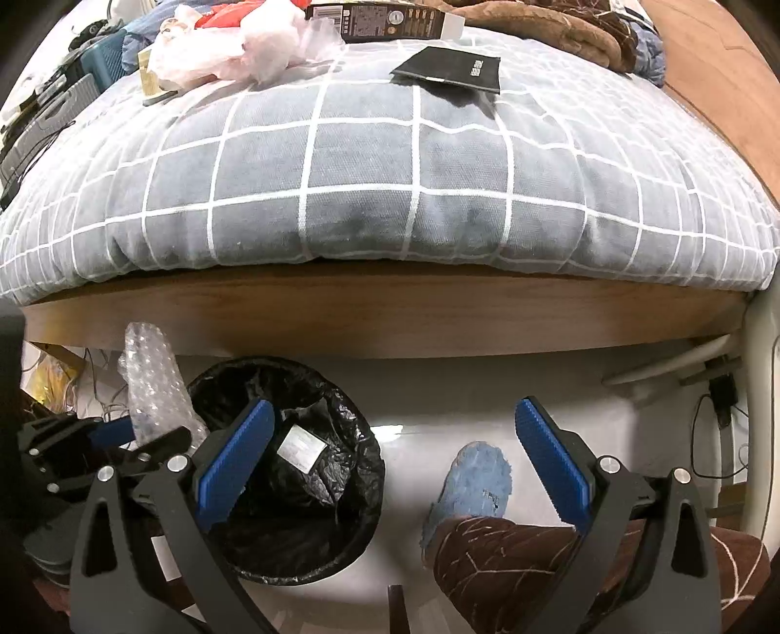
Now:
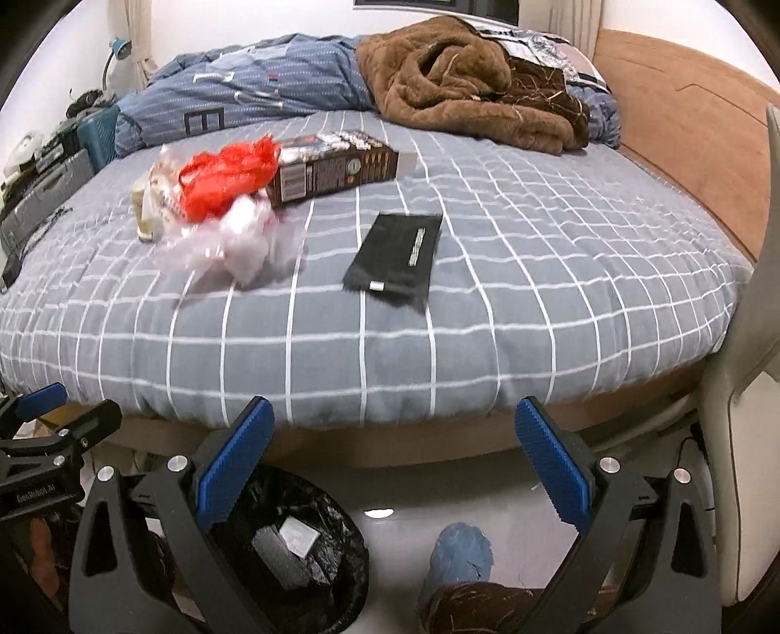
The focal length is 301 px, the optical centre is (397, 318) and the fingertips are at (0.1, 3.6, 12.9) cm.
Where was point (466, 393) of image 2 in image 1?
[549, 217]
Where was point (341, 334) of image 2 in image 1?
[387, 119]
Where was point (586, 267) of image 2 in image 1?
[655, 141]
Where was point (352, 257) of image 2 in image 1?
[402, 61]
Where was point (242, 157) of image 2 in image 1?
out of view
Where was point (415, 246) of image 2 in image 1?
[475, 67]
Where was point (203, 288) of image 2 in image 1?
[210, 100]
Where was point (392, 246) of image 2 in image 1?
[448, 62]
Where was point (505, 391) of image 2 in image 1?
[591, 232]
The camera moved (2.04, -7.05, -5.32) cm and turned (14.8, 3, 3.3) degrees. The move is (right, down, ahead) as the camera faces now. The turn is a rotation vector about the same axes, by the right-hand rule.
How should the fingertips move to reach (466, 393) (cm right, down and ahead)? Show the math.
Same point in image 1: (549, 217)
Lens distortion: too large to triangulate
Depth by eye ≈ 20.0 cm
Right of the camera ≈ 4.8 cm
Down from the camera ≈ 5.2 cm
Offset = (right, down, depth) − fingertips = (4.8, 5.2, 20.0) − (0.1, 3.6, 12.9) = (4.7, 1.6, 7.1) cm
Between the fingers? no
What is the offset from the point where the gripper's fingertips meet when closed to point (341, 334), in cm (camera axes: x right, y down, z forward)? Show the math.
Same point in image 1: (387, 119)
Lens distortion: too large to triangulate
Depth by eye ≈ 19.3 cm
Right of the camera = (x − centre x) × depth / focal length = (341 − 397) × 19.3 / 301 = -3.6 cm
Down from the camera = (y − centre y) × depth / focal length = (334 − 318) × 19.3 / 301 = 1.0 cm
Offset = (right, down, depth) − fingertips = (-3.6, 1.0, 19.3) − (0.1, 3.6, 12.9) = (-3.7, -2.6, 6.4) cm
Between the fingers? no
